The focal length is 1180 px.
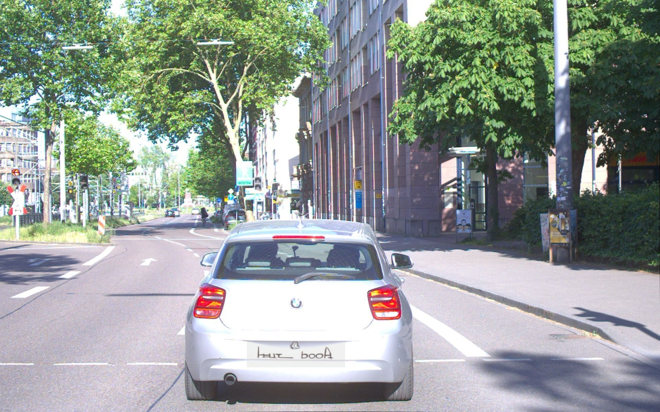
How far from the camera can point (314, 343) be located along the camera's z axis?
28.5 feet

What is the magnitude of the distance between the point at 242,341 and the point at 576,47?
820 inches

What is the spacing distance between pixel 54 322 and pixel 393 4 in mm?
45338

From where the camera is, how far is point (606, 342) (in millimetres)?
13715

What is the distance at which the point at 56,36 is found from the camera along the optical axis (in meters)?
53.9

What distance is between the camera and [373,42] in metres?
68.0

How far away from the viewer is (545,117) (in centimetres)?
2965

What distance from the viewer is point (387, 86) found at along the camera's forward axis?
205 feet

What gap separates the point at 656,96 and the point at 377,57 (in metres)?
40.8

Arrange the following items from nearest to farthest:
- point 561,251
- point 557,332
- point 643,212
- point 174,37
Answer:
1. point 557,332
2. point 643,212
3. point 561,251
4. point 174,37

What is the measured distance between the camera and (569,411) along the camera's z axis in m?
9.15

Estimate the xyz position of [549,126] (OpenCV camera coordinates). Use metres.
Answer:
(6.52, -2.19, 34.62)

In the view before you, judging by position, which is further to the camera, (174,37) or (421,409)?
(174,37)

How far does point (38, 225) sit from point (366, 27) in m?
27.9

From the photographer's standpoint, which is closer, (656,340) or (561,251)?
(656,340)

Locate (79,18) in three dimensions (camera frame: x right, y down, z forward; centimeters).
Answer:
(-1123, -825, 5323)

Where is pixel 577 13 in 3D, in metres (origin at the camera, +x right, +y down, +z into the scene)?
(6.38, -4.78, 30.12)

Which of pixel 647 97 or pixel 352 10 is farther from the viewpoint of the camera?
pixel 352 10

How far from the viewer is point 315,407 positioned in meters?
9.04

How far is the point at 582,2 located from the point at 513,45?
2712mm

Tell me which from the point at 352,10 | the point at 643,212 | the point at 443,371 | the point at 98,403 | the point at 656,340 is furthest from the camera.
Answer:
the point at 352,10

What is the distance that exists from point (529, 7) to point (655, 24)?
5100 mm

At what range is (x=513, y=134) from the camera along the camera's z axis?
3136 centimetres
